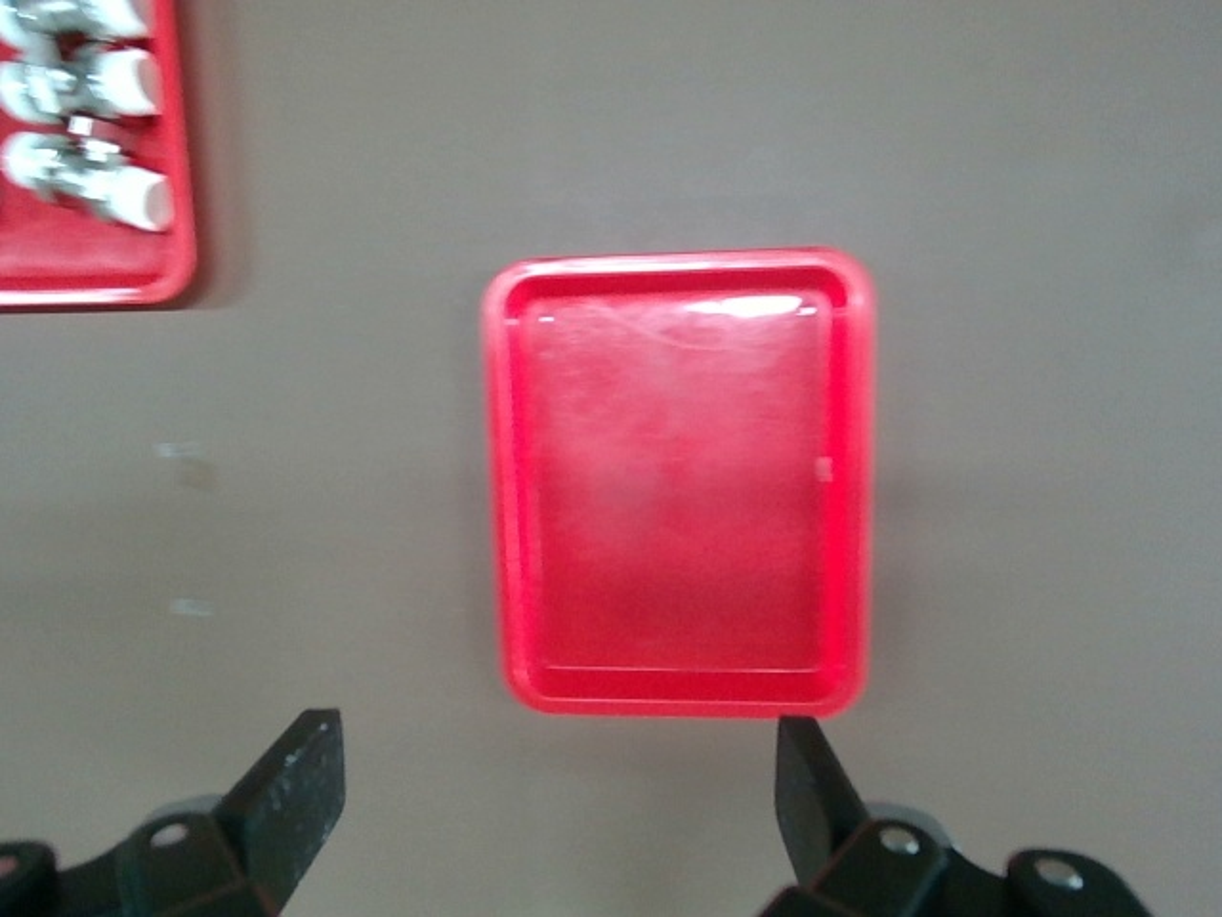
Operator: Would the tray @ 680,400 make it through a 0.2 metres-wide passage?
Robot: No
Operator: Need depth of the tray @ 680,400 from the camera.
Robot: 21.2 inches
